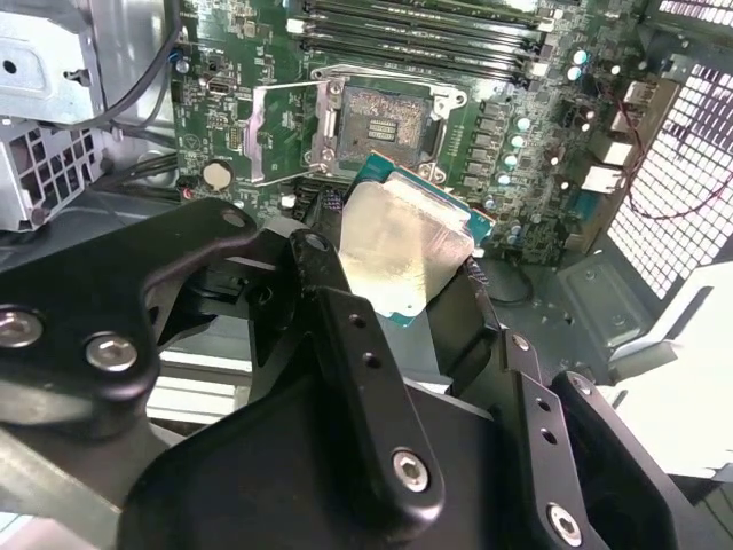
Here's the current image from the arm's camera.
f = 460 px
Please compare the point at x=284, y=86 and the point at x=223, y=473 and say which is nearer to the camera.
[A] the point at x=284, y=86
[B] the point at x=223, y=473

[B] the point at x=223, y=473

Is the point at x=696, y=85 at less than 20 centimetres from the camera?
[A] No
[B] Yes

[A] No

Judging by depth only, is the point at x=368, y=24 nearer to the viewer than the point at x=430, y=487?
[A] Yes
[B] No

[B] No

